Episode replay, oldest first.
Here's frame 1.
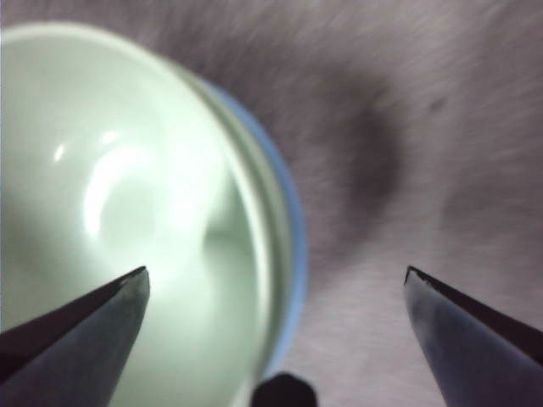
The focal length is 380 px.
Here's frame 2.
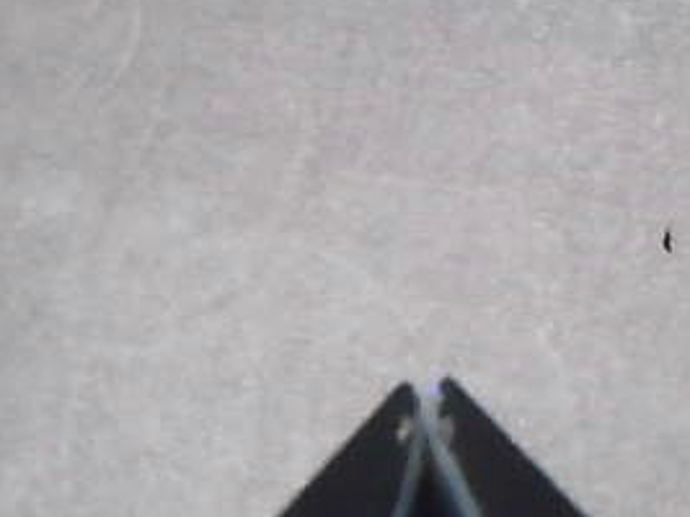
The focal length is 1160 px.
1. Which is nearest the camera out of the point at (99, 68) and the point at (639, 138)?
point at (639, 138)
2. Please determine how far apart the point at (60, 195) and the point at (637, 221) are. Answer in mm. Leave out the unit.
179
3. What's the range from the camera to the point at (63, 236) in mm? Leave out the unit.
372
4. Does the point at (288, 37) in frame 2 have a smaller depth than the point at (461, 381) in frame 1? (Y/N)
N
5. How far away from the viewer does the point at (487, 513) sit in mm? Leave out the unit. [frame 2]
99
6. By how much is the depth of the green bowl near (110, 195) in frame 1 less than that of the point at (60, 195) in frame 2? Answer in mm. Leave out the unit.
188
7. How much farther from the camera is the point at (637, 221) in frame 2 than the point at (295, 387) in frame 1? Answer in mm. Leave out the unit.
200
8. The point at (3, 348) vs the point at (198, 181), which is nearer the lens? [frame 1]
point at (3, 348)
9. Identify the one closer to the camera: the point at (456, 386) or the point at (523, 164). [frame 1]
point at (456, 386)
